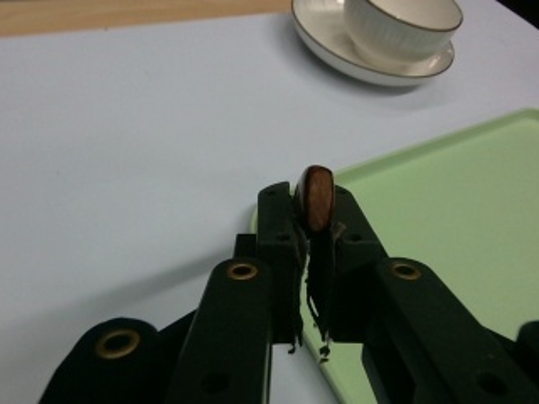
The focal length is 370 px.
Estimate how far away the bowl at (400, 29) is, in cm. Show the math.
Real span: about 9.6 cm
Edges: (347, 31), (455, 31)
Span in pixels = 455 - 347 = 108 px
Distance from the camera = focal length * real span / span in pixels = 370 * 9.6 / 108 = 32.9 cm
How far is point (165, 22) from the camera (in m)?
0.399
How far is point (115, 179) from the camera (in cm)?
24.4
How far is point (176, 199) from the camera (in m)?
0.245
